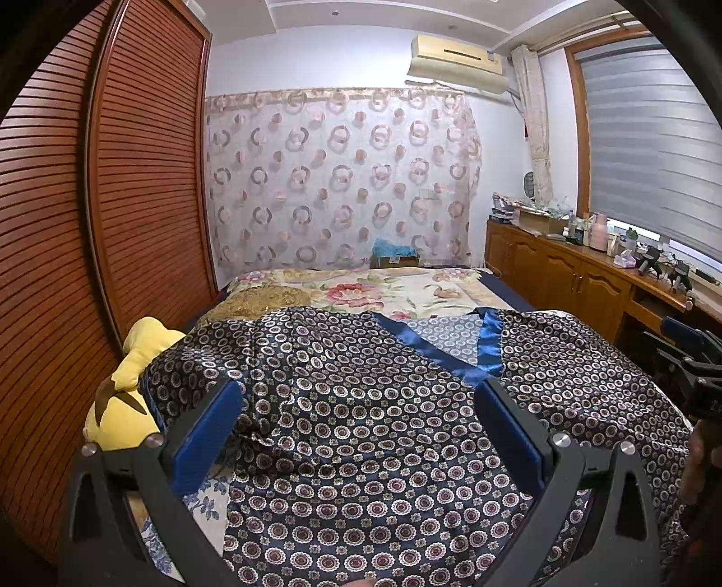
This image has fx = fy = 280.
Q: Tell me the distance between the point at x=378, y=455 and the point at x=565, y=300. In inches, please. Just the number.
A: 64.1
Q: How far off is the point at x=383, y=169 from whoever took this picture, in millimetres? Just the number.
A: 1942
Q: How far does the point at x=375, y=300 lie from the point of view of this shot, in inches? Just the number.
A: 47.1
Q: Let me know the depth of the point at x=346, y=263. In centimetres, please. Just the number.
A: 219.6
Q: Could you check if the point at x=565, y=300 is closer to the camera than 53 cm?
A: No.
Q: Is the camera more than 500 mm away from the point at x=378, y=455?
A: No.
